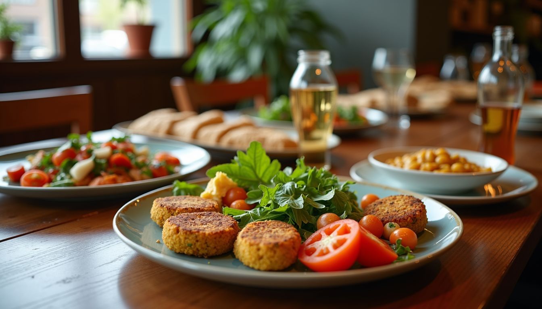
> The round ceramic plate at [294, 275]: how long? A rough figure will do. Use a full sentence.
The overall length of the round ceramic plate at [294, 275] works out to 28 cm.
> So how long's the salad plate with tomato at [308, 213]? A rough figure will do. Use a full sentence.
The span of the salad plate with tomato at [308, 213] along its longest direction is 31 cm.
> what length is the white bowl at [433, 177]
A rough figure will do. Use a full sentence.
Physically, the white bowl at [433, 177] is about 15 cm in length.
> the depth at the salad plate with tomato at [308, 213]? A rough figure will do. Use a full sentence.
Looking through the camera, the salad plate with tomato at [308, 213] is about 70 cm away.
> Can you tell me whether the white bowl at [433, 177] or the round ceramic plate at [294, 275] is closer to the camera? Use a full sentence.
Looking at the white bowl at [433, 177] and the round ceramic plate at [294, 275], what sits nearer the lens is the round ceramic plate.
